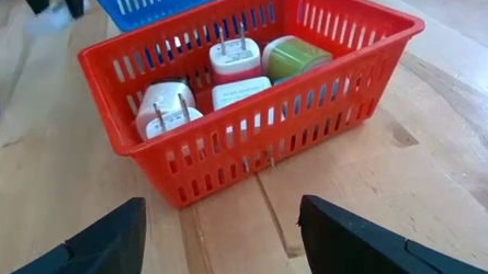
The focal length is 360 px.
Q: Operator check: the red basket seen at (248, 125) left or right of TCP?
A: Right
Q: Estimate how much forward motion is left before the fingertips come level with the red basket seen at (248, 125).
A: Around 5.9 cm
